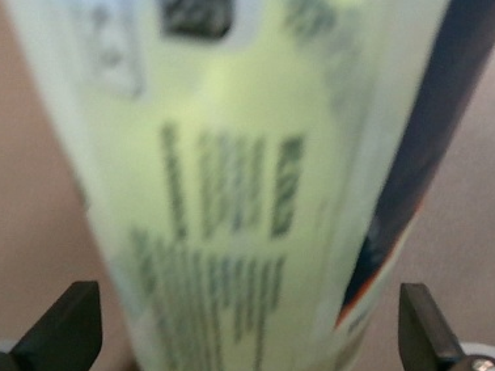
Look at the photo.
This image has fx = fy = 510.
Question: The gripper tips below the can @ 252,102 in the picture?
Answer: Yes.

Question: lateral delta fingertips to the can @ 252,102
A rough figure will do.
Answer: 7mm right or so.

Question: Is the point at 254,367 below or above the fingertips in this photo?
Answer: The point at 254,367 appears below the fingertips in the photo.

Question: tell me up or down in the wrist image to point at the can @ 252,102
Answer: Up, as the camera sees it.

